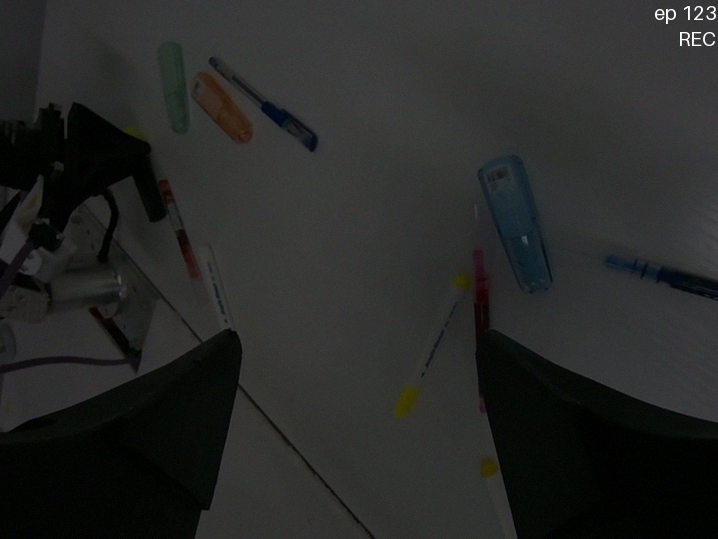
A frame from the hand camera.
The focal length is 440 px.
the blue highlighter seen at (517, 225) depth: 0.26 m
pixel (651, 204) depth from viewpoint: 0.23 m
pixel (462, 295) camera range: 0.30 m
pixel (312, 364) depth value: 0.39 m
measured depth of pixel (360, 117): 0.33 m
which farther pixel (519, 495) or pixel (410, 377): pixel (410, 377)
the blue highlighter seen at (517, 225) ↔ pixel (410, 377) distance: 0.14 m
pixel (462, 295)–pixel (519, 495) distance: 0.20 m
